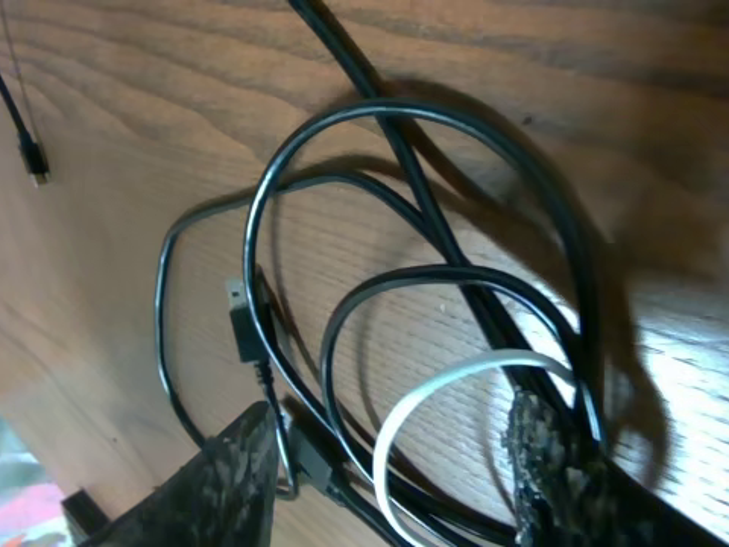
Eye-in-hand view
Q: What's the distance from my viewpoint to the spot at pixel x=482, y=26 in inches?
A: 4.4 in
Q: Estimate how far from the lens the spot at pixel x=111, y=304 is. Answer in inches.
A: 12.1 in
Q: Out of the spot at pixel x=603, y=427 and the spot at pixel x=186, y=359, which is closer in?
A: The spot at pixel x=603, y=427
